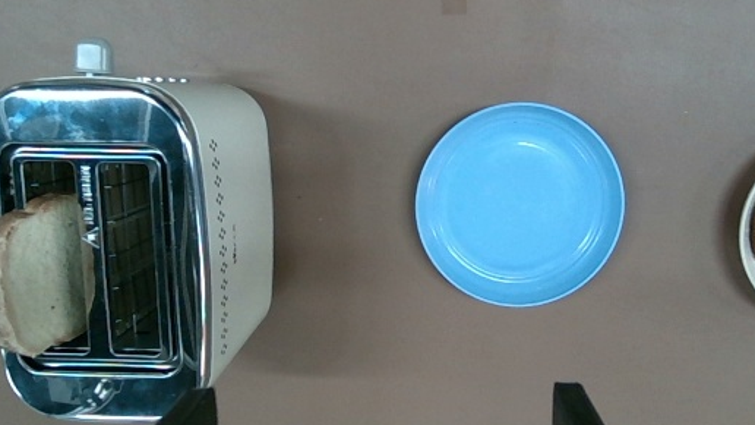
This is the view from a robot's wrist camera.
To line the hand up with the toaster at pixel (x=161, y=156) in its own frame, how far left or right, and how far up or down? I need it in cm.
left by 16.5 centimetres; up by 6.2 centimetres
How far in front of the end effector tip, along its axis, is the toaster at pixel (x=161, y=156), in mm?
217 millimetres
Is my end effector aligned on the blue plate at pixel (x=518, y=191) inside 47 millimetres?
no
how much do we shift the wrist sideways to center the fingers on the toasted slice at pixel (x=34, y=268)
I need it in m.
left by 0.246 metres
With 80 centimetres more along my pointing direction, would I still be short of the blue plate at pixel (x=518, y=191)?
no
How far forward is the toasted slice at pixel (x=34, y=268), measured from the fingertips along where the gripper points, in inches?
8.0 inches
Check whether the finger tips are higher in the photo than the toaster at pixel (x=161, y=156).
no
